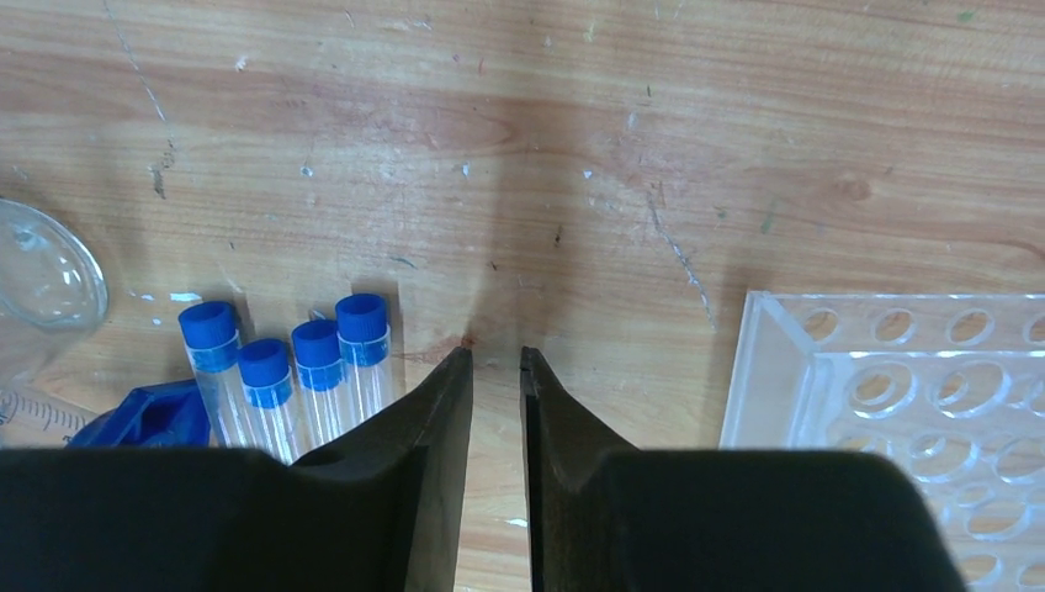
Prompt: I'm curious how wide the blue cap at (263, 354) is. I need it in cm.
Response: 1.2 cm

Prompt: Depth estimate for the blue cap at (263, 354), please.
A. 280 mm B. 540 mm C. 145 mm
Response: C.

